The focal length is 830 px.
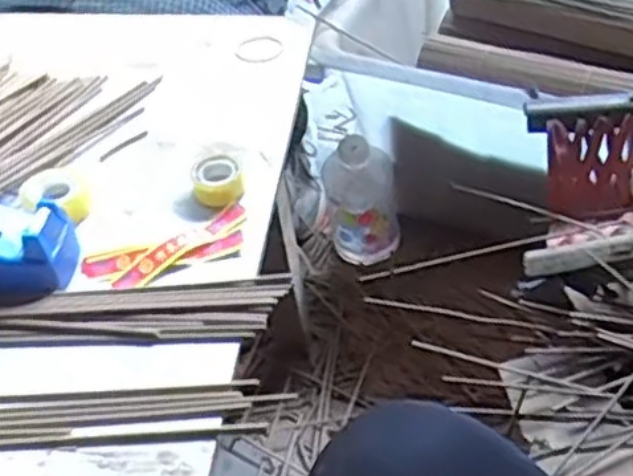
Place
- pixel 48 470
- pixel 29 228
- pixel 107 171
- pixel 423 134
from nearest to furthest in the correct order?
pixel 48 470, pixel 29 228, pixel 107 171, pixel 423 134

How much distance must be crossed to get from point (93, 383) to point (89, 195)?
0.163 meters

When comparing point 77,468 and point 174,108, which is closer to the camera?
point 77,468

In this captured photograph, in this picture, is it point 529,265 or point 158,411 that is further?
point 529,265

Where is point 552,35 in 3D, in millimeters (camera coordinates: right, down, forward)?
(312, -267, 1074)

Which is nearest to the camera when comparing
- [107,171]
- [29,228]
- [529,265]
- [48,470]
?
[48,470]

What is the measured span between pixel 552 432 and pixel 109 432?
15.29 inches

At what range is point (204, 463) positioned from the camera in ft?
1.569

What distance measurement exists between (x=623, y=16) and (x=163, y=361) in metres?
0.787

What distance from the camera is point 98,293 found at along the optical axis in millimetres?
569

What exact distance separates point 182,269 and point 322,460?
177 mm

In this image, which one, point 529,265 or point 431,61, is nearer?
point 529,265

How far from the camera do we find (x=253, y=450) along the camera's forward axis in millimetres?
968

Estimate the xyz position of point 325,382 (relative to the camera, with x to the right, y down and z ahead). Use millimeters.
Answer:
(11, 175, 1024)

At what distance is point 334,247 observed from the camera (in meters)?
1.160

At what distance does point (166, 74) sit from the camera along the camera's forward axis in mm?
755

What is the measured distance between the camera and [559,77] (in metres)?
1.043

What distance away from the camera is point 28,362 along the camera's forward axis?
1.799ft

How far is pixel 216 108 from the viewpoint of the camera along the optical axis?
71.6 centimetres

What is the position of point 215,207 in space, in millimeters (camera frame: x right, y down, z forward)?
(-76, -23, 633)

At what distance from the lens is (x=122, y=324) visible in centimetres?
54.8

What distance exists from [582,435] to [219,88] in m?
0.432

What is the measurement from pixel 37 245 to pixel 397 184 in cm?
64.5
